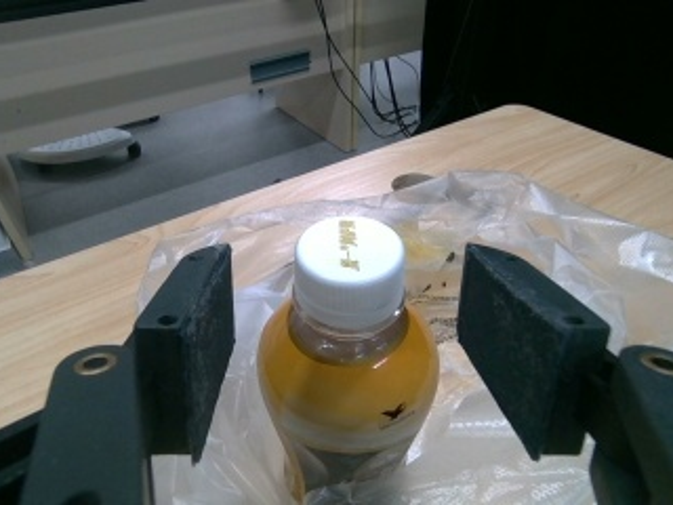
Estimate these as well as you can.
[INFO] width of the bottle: 0.054 meters
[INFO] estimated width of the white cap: 0.028 meters
